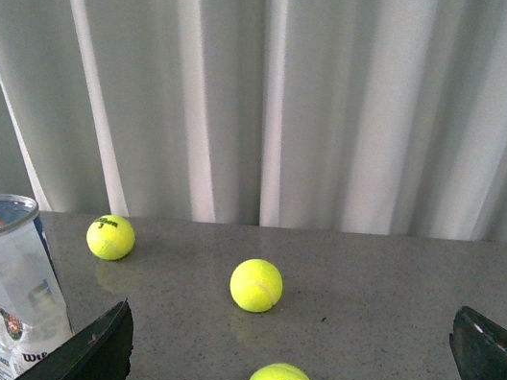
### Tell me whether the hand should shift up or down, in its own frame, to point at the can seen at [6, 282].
down

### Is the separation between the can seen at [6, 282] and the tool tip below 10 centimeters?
no

